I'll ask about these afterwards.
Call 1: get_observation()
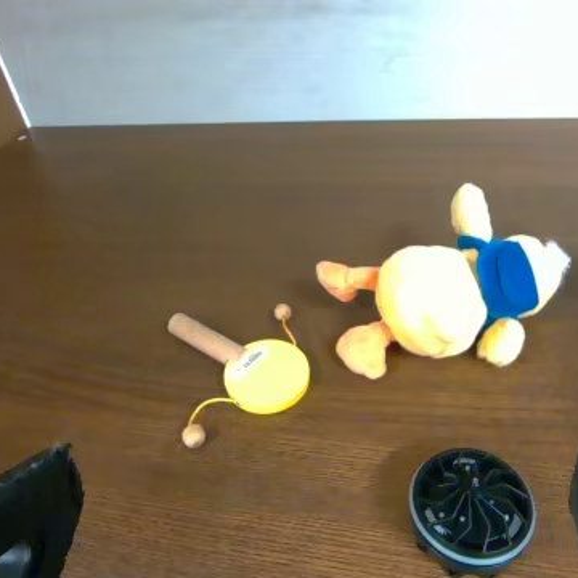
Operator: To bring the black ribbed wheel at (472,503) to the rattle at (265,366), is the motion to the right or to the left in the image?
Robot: left
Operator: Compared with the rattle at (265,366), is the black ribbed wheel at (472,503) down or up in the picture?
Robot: down
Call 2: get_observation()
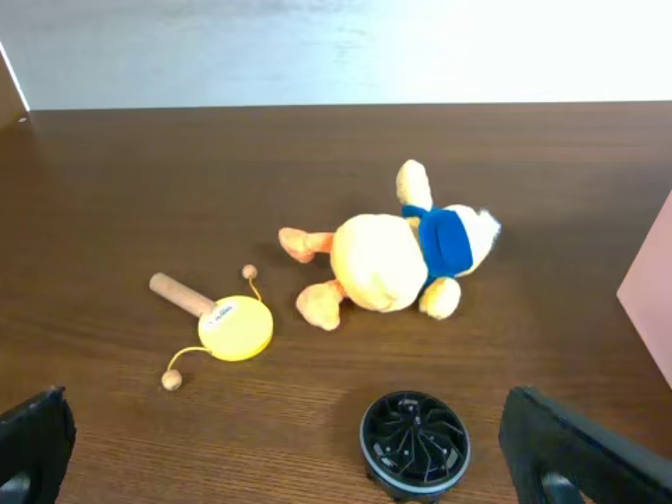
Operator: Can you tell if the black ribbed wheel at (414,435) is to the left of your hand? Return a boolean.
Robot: false
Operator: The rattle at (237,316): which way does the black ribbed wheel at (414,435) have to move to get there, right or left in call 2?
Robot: left
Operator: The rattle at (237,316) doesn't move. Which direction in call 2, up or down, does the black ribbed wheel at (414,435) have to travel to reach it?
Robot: up
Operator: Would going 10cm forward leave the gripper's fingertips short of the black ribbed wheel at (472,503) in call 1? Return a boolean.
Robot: false
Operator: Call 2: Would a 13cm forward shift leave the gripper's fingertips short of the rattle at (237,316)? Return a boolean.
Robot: true
